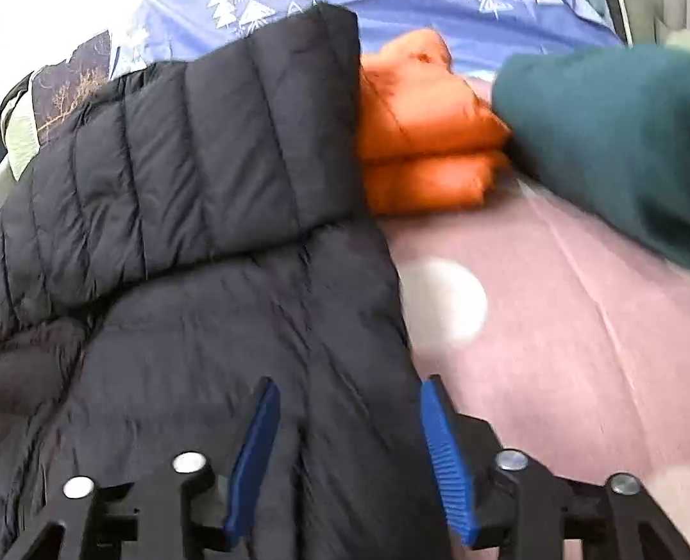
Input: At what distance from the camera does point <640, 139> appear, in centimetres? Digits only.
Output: 16
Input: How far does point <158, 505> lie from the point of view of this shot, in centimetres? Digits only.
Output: 6
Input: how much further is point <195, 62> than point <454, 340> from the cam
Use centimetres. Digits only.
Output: 4
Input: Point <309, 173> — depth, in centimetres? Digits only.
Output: 23
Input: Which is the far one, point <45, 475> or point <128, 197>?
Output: point <128, 197>
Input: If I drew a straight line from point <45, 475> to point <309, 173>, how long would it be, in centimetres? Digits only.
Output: 25
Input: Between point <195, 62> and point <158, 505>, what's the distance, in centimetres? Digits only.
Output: 28
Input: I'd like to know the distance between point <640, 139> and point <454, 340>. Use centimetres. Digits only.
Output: 16
